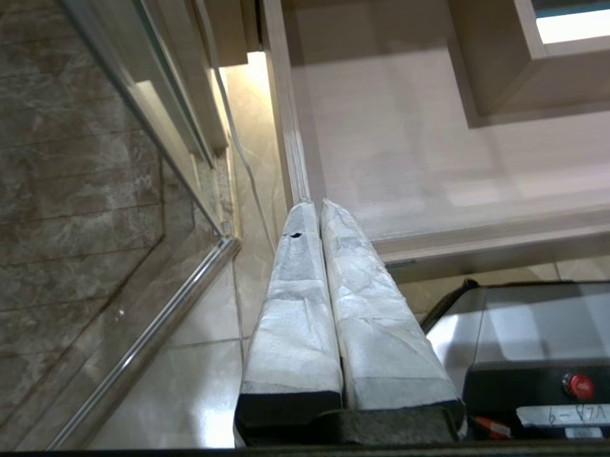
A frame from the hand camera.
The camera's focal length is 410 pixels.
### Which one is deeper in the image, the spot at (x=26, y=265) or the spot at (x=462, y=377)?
the spot at (x=26, y=265)

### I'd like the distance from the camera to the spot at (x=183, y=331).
61.9 centimeters

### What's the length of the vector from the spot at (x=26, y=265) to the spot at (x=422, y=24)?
65.8 centimeters

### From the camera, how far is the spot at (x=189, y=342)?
61.4 centimeters

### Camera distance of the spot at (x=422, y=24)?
53.7 centimeters

